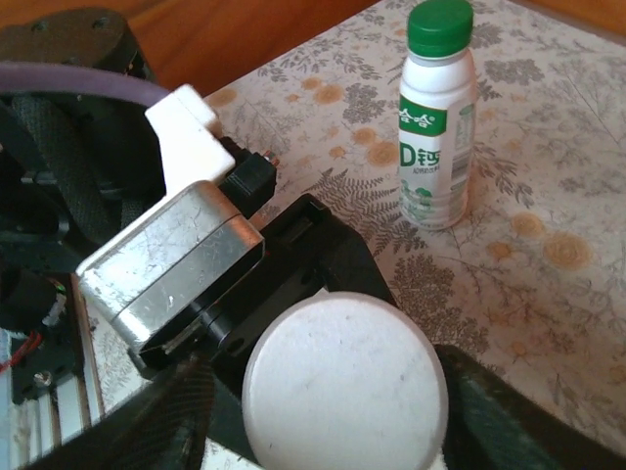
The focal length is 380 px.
Prompt: Someone behind the camera is looking at the white cap at pixel <343, 387>. Which way should they turn their head to see the green cap at pixel <439, 23>, left or right?
Response: right

Prompt: From the camera's view, which side of the white cap at pixel <343, 387> faces away from the green cap at pixel <439, 23>, right or left, so a sideways reach there won't hit the green cap at pixel <439, 23>?
Response: left

Prompt: To shove the white bottle at pixel <435, 126> toward the middle of the image, which side of it do you press on, left or right?
Response: right

Prompt: Cutting a taut straight cable from the camera to each object, which object, the white cap at pixel <343, 387> or the white bottle at pixel <435, 126>, gets the longer cable?
Response: the white bottle

Prompt: Rejecting the object shown lower in the frame, which of the white bottle at pixel <435, 126> or the green cap at pixel <439, 23> would be chosen?
Response: the green cap

Prompt: Does a band rising from the image's bottom edge touch the green cap at pixel <439, 23> before it touches the white bottle at pixel <435, 126>?
Response: no

